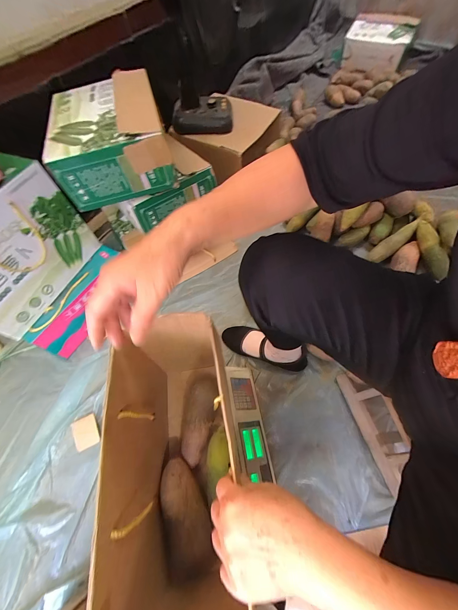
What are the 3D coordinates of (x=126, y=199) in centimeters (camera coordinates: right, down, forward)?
(-27.5, -28.4, 65.0)

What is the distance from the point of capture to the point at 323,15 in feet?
5.378

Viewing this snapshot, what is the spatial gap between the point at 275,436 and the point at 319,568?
1.392ft

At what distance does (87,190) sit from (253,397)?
0.664 metres

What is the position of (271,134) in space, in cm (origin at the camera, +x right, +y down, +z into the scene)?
(18.3, -73.2, 103.7)

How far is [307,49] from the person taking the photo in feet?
5.288

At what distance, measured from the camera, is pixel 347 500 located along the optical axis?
0.543 m

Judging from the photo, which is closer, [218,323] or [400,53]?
[218,323]

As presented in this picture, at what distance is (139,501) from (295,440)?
1.237 feet

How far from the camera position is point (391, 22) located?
1.526 m

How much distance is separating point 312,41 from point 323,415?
236.7 cm

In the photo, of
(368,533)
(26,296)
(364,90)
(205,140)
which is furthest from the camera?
(364,90)

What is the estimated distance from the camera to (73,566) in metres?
0.510

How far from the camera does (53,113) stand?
25.05 inches

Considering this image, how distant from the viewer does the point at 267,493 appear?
0.768 ft

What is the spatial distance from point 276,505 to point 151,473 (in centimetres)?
25.2

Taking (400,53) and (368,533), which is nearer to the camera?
(368,533)

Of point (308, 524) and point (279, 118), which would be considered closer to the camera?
point (308, 524)

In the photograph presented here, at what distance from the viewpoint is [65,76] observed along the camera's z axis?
69.7 centimetres

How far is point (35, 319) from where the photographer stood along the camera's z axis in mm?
638

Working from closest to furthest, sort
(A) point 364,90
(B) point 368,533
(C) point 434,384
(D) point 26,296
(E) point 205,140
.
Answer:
(C) point 434,384 < (B) point 368,533 < (D) point 26,296 < (E) point 205,140 < (A) point 364,90

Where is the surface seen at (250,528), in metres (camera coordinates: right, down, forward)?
(0.019, 0.196, 0.212)

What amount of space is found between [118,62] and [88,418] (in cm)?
107.4
